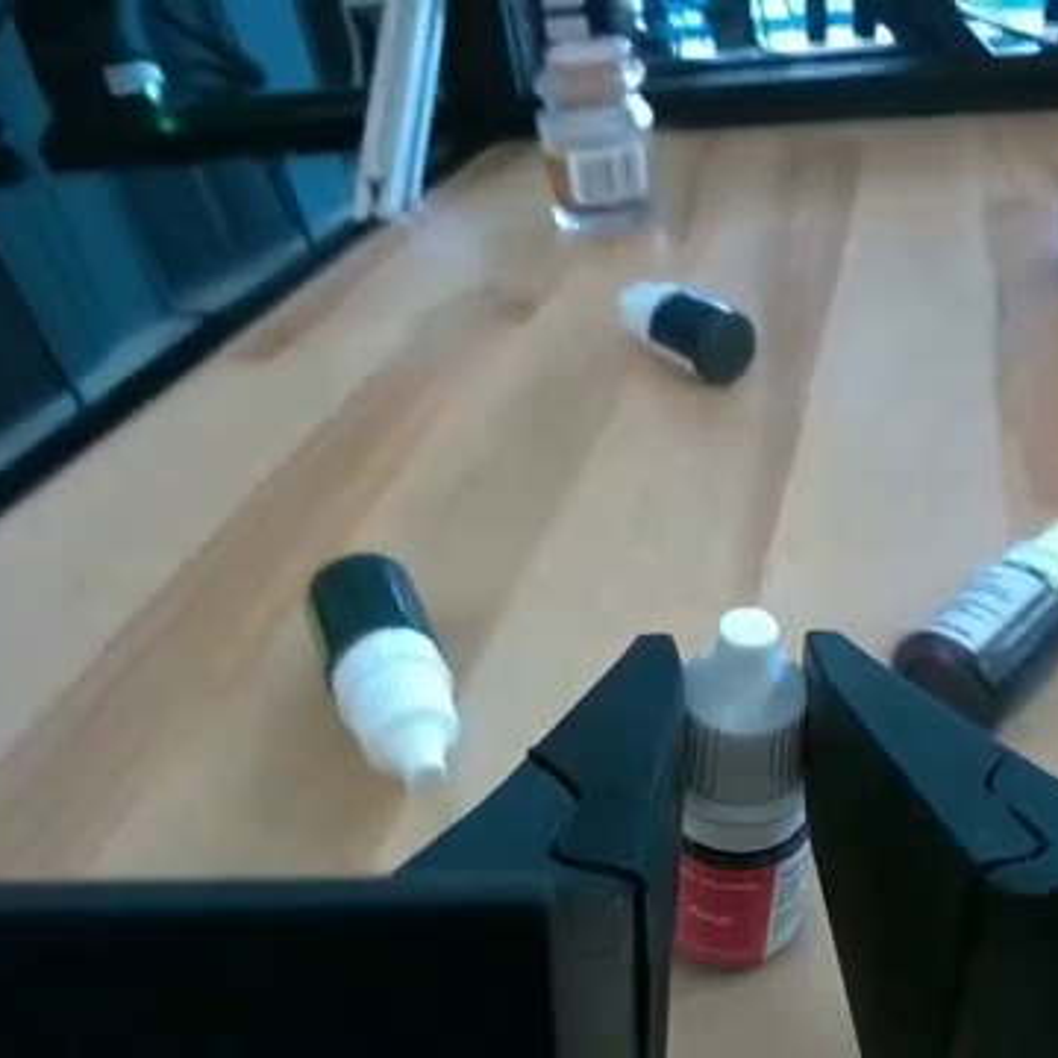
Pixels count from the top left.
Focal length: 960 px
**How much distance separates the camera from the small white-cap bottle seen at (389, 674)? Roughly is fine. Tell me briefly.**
6 in from the camera.

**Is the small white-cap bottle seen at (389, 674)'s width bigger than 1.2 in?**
No

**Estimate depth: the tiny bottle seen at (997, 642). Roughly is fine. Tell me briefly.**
5 in.

